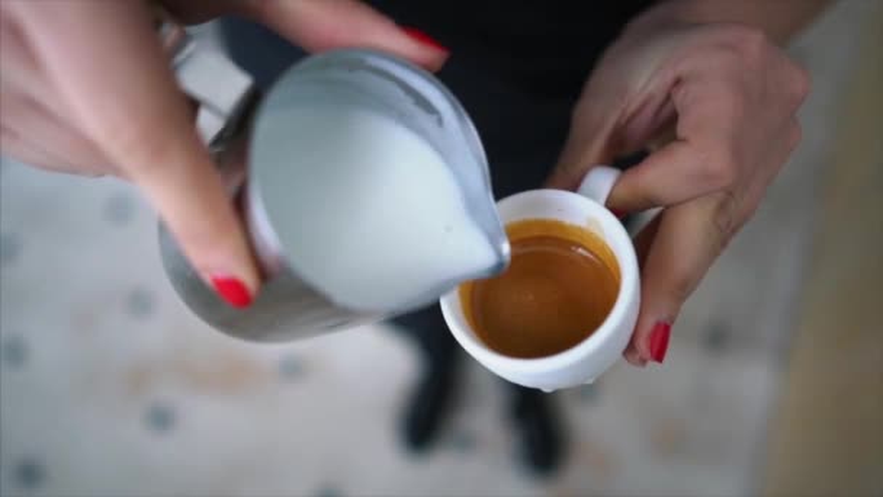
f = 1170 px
camera-to-stainless steel milk pitcher distance:
14.6 inches.
direct distance point 257,234–the stainless steel milk pitcher @ 317,86:
2.1 inches.
further back: point 111,7 or the white ceramic cup:
The white ceramic cup.
distance from camera to point 257,234:
13.9 inches.
